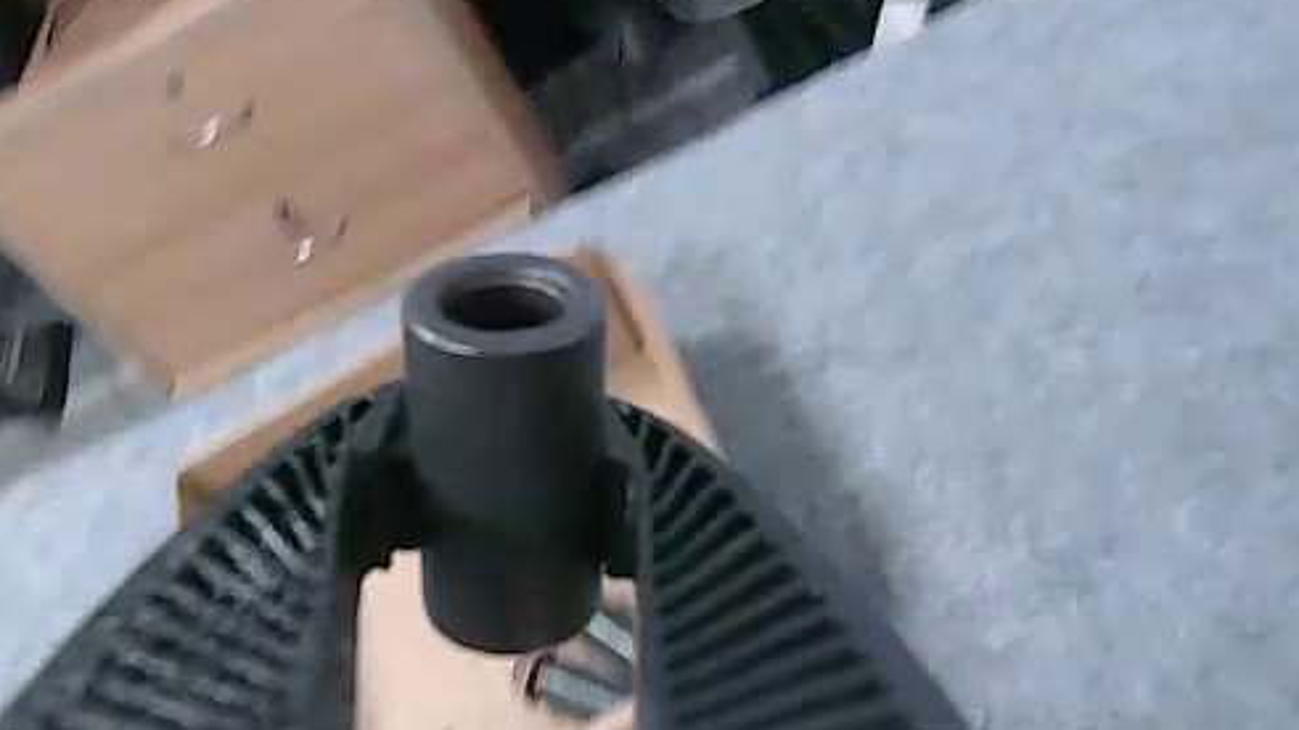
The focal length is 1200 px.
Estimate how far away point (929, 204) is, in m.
0.45
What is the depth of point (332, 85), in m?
1.24
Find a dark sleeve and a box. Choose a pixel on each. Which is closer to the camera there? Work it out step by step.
Dark sleeve: at (506, 345), depth ≈ 11.2 cm
Box: at (649, 355), depth ≈ 45.4 cm
Depths: 11.2 < 45.4
Closer to the camera: dark sleeve
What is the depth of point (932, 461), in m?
0.39
